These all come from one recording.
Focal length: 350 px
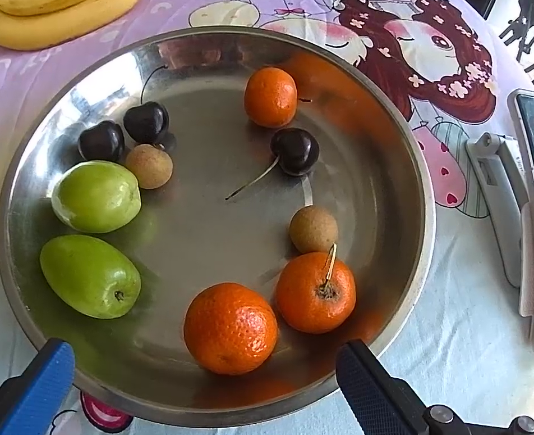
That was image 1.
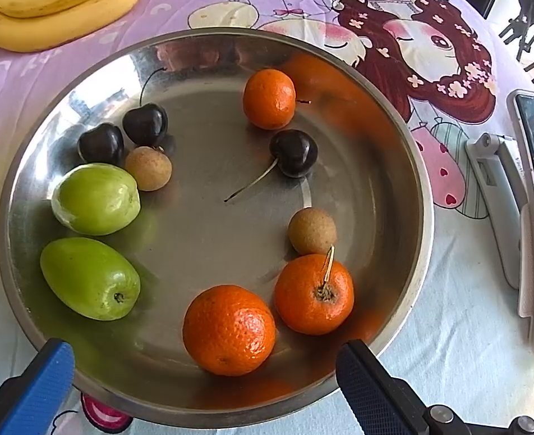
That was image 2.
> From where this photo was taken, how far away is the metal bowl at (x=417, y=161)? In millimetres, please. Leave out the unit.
173
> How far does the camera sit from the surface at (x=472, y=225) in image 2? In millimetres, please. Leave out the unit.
193
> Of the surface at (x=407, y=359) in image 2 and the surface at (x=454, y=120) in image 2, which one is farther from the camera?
surface at (x=454, y=120) in image 2
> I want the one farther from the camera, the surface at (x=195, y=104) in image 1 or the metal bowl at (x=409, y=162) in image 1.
surface at (x=195, y=104) in image 1
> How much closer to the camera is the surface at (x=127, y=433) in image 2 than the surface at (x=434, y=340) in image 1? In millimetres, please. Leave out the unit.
28
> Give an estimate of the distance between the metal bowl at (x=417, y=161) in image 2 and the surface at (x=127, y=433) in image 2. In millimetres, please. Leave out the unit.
201
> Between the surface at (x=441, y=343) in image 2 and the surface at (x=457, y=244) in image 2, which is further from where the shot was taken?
surface at (x=457, y=244) in image 2
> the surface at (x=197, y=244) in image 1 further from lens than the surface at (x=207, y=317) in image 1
yes
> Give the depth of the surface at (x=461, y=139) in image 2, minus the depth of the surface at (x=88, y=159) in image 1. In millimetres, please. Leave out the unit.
44
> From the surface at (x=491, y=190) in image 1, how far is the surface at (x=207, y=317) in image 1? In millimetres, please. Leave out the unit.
206
